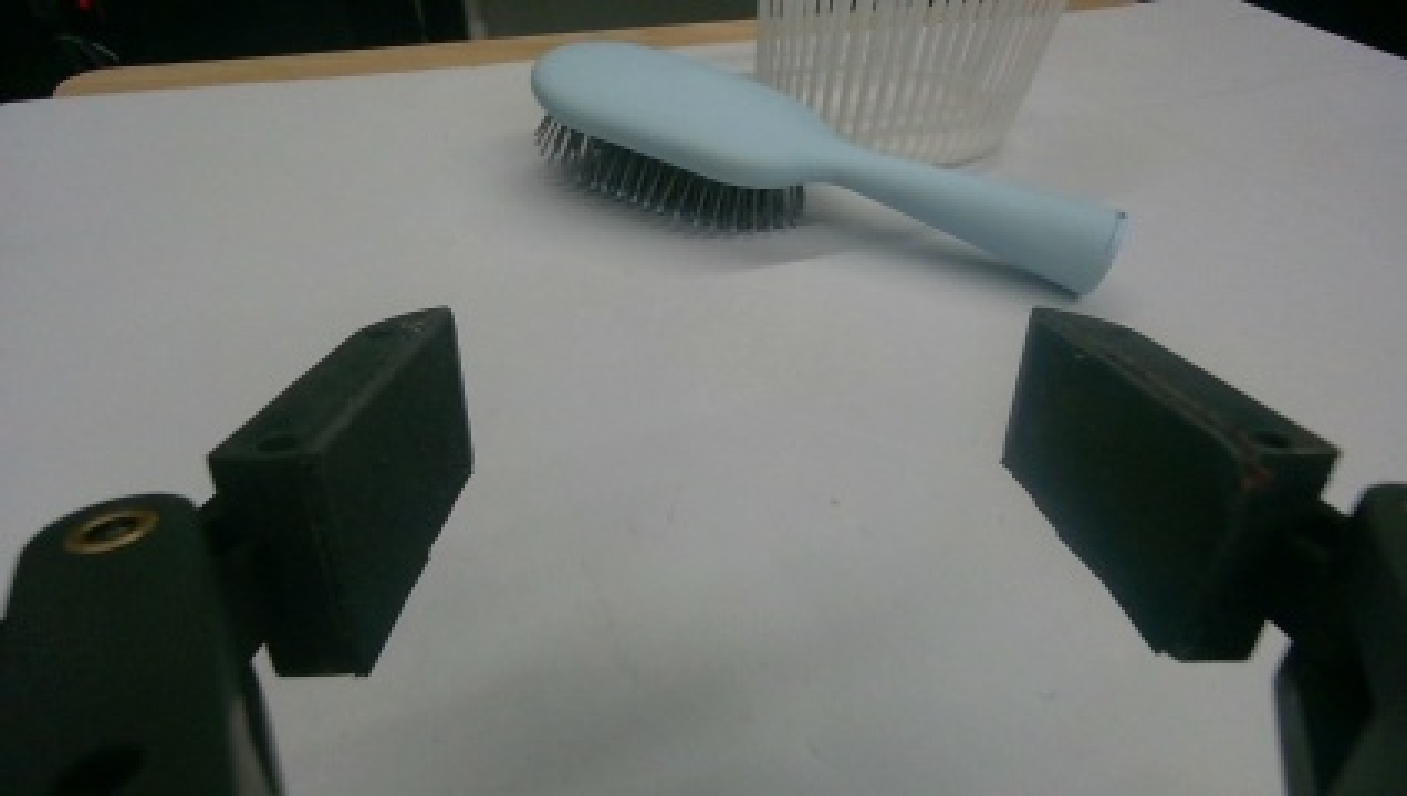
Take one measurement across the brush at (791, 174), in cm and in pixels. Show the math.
Real span ≈ 21.4 cm
Endpoints: (533, 88), (1103, 278)
Span in the image = √((1103 - 533)² + (278 - 88)²) = 601 px
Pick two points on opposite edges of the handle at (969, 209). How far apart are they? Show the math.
Real span ≈ 10.1 cm
Endpoints: (832, 164), (1112, 257)
Span in the image = √((1112 - 832)² + (257 - 164)²) = 295 px
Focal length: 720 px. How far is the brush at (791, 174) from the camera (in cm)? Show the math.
Distance = focal length · real span / span in the image = 720 · 21.4 / 601 = 25.6 cm
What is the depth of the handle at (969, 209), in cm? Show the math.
Distance = focal length · real span / span in the image = 720 · 10.1 / 295 = 24.7 cm
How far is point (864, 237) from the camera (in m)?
0.28
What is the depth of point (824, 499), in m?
0.19
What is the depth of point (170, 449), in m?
0.18
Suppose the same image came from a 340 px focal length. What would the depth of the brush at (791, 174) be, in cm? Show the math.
Distance = focal length · real span / span in the image = 340 · 21.4 / 601 = 12.1 cm
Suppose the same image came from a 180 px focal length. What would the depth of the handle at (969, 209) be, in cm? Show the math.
Distance = focal length · real span / span in the image = 180 · 10.1 / 295 = 6.2 cm
